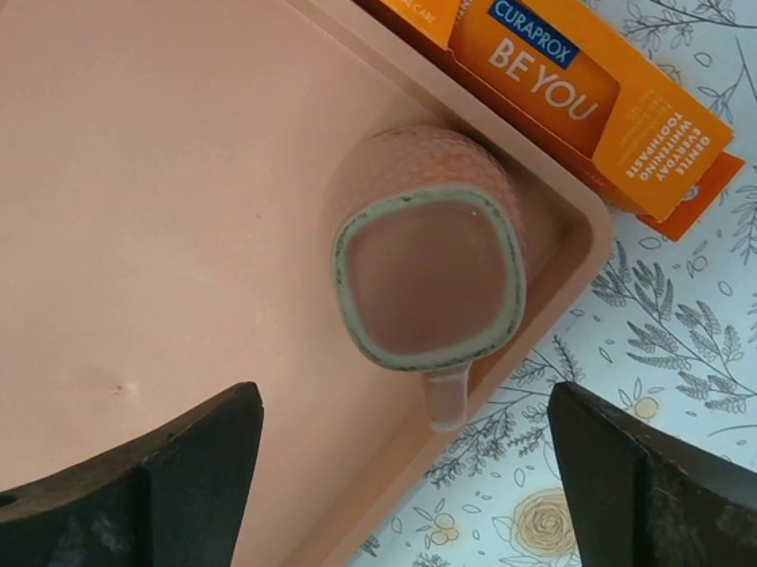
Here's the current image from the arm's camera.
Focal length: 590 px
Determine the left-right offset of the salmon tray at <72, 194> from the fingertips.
Left 12.4 cm.
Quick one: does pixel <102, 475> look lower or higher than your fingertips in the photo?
Lower.
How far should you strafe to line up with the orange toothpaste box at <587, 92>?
Right 6.1 cm.
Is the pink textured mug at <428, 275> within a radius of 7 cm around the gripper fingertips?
Yes.
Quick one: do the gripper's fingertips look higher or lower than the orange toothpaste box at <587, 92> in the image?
Lower.
